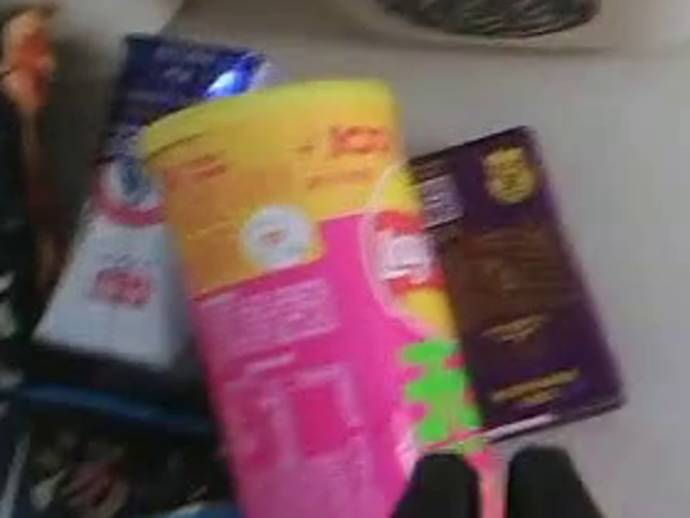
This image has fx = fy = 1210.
At what distance from the camera does the pink can at pixel 309,386 appear?
304mm
Camera-to-purple carton at pixel 518,277 range?
355mm
How far off is the surface at 568,445 from whoever took this picture?
369mm
Calculate the distance from the pink can at pixel 309,386 to the purple carton at pixel 518,277.
82mm
